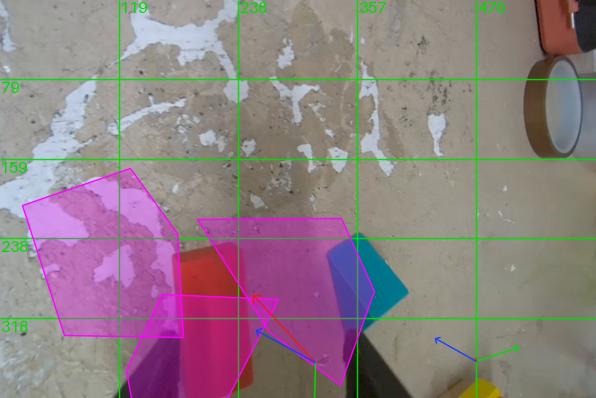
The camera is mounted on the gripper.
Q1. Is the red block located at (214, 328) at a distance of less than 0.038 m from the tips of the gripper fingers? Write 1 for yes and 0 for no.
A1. 0

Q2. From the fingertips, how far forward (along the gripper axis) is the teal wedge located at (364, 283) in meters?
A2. 0.069

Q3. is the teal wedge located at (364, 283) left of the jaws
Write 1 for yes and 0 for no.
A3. 0

